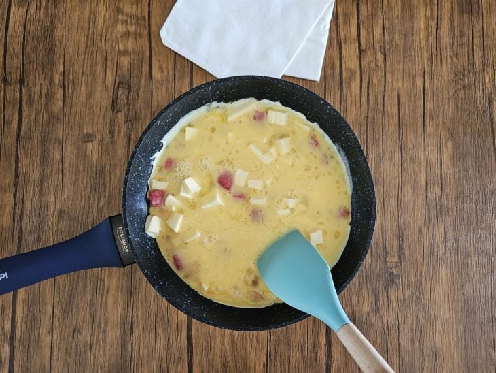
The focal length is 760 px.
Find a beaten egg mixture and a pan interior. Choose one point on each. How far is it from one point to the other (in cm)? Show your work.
Beaten egg mixture: pixel (244, 195), depth: about 75.8 cm
Pan interior: pixel (143, 170), depth: about 75.9 cm
Offset in the image plane: about 10.4 cm
Depth offset = 75.9 - 75.8 = 0.1 cm
Distance = sqrt(offset in the image plane^2 + depth offset^2) = sqrt(10.4^2 + 0.1^2) = 10.4 cm
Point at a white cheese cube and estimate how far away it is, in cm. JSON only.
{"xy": [240, 109], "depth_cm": 77.4}
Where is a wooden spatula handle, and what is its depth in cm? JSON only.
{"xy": [362, 350], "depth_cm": 62.3}
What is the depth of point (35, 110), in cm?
80.8
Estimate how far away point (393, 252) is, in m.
0.805
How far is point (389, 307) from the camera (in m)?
0.803
